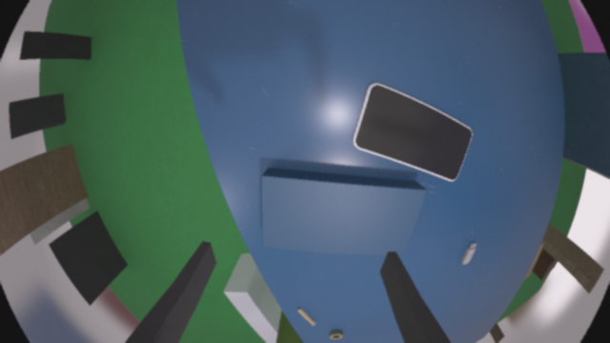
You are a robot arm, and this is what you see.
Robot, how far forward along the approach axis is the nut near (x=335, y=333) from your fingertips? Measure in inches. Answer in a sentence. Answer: Counting only the direction the gripper points, the nut near (x=335, y=333) is ahead of the jaw tips by 4 inches.
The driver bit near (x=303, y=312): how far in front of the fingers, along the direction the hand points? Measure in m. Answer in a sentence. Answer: The fingertips would draw level with the driver bit near (x=303, y=312) after a forward move of 0.13 meters.
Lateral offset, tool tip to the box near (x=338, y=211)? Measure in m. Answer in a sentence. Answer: To line the gripper up with the box near (x=338, y=211), it needs to move 0.04 meters to the right.
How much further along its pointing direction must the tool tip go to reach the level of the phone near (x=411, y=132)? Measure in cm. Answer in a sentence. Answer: Moving straight along its axis, the tool tip reaches the level of the phone near (x=411, y=132) after 14 centimeters.
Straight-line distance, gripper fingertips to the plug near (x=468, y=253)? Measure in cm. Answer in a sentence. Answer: The separation between the fingertips and the plug near (x=468, y=253) measures 34 centimeters.
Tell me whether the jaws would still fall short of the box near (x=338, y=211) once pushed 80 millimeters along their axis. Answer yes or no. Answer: yes
